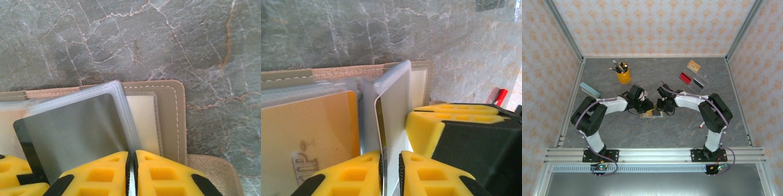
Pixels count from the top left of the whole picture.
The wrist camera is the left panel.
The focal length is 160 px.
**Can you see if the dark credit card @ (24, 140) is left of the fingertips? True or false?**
True

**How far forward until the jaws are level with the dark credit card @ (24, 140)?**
Approx. 1.2 centimeters

